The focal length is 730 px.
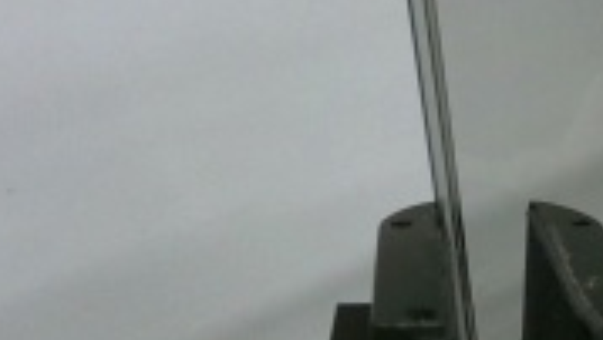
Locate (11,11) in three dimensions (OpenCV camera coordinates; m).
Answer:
(-0.072, -0.040, 0.202)

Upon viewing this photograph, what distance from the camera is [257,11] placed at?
0.712 feet

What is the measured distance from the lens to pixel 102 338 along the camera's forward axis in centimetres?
15.7

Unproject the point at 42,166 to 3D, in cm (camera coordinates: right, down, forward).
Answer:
(-5.8, 0.0, 17.8)

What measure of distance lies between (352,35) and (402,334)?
15.7cm

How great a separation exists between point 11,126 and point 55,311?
4.8 cm

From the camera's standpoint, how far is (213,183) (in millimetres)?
182

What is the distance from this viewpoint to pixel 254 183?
0.184 m

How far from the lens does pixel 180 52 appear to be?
0.670 feet

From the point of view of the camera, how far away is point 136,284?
165 millimetres

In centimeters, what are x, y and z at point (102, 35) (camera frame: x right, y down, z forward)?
(-5.0, -3.4, 20.3)

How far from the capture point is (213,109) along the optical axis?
0.195 m

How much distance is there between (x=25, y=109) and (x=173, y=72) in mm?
36

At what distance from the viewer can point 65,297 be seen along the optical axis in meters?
0.161

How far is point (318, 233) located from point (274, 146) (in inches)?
1.07

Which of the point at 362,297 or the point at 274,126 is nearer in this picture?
the point at 362,297

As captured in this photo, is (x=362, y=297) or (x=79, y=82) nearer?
(x=362, y=297)

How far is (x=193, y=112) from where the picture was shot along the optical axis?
19.3cm

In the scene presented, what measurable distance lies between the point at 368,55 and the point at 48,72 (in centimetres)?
8.4
